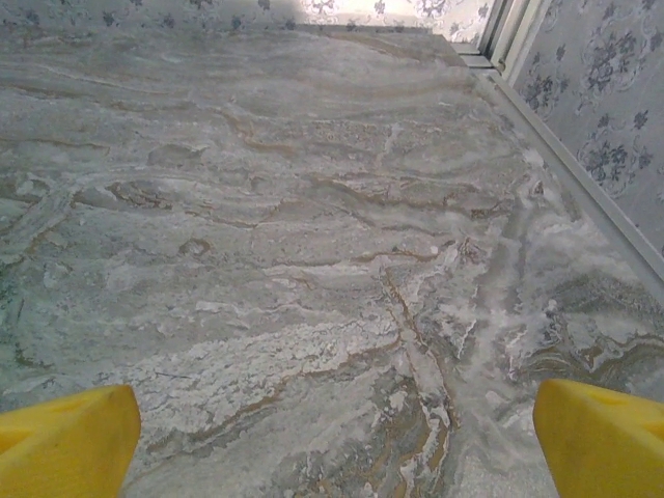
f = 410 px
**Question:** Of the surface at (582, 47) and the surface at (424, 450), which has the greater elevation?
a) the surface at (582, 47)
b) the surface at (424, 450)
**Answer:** a

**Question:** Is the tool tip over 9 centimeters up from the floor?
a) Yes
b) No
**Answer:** b

